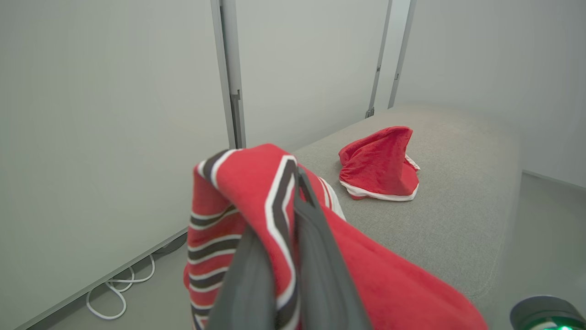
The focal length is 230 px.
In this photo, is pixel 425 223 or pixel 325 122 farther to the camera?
pixel 325 122

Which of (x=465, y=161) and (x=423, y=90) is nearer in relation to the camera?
(x=465, y=161)

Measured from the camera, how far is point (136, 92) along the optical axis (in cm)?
53.7

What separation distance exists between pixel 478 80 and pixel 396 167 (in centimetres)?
105.0

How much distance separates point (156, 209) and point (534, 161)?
1701mm

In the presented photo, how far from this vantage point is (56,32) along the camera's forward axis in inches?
15.68

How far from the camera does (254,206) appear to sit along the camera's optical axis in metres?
0.07

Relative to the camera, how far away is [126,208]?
1.990 feet

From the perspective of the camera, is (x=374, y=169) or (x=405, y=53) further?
(x=405, y=53)

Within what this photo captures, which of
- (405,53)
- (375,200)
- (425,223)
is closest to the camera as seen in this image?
(425,223)

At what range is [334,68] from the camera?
3.655 ft

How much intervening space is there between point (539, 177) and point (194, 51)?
1687 mm

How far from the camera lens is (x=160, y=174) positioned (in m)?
0.65

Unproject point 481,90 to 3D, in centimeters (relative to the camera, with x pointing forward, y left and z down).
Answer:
(109.2, -95.1, -34.4)

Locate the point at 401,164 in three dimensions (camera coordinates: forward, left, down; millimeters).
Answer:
(443, -216, 12)

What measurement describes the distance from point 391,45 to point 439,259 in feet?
4.42

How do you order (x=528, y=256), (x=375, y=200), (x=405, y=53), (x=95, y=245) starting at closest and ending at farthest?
(x=375, y=200) → (x=95, y=245) → (x=528, y=256) → (x=405, y=53)

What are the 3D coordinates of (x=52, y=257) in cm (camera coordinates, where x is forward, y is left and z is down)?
(50.7, 58.7, 24.3)

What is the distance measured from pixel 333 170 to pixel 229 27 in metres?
0.52

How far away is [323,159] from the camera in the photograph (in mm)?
623

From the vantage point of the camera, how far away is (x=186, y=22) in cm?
56.9

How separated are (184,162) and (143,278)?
0.40m

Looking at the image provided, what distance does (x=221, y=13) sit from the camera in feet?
2.11
